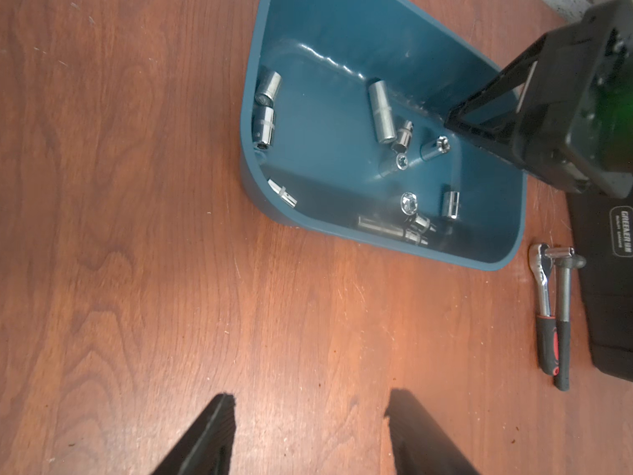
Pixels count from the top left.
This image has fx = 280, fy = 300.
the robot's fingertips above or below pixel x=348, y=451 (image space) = Above.
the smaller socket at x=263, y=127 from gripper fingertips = 172 mm.
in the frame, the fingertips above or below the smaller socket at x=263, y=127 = Below.
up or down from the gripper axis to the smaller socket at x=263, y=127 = Up.
